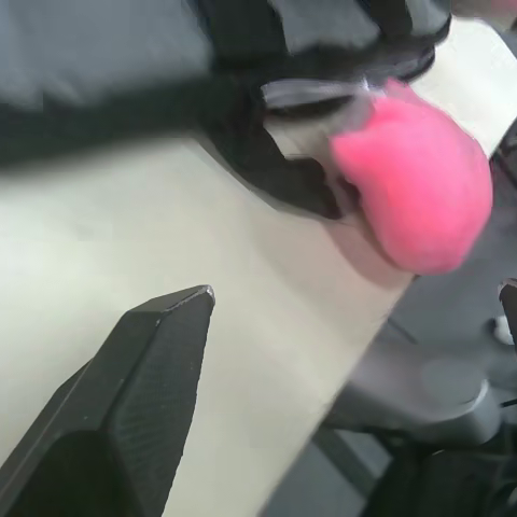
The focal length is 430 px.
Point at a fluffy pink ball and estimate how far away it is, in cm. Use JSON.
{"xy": [417, 189], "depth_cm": 18.7}
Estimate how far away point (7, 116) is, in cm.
10.9
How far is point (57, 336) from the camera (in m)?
0.114
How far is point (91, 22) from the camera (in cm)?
12.7
